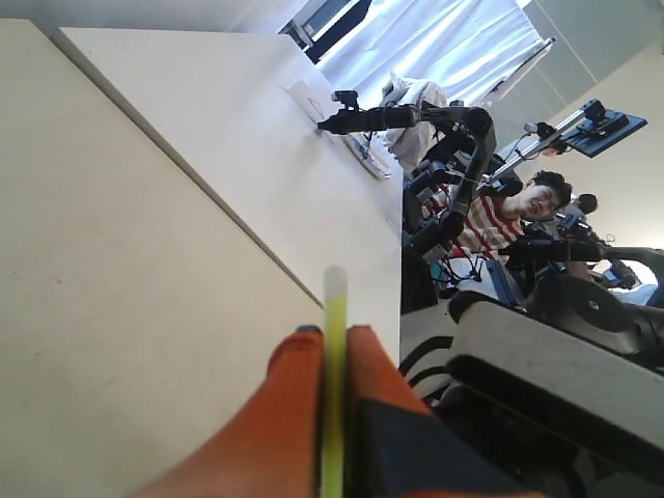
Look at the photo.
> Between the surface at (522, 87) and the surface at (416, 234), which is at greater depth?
the surface at (522, 87)
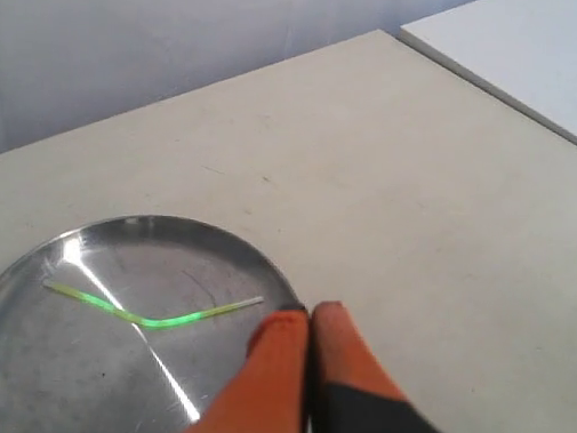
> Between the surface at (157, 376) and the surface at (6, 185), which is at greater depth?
the surface at (6, 185)
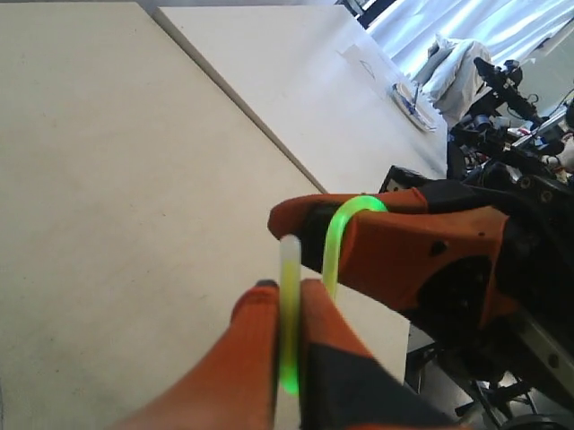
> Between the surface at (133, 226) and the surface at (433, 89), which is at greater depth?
the surface at (433, 89)
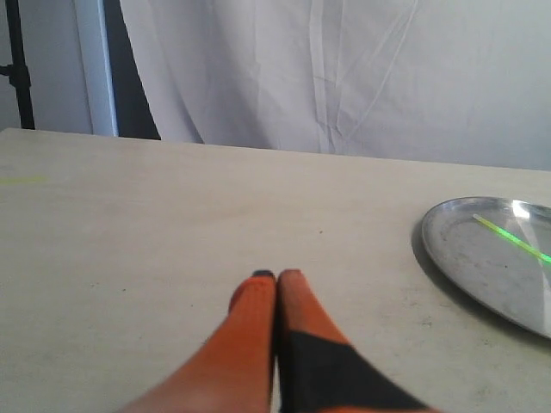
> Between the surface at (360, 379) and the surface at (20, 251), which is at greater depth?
the surface at (20, 251)
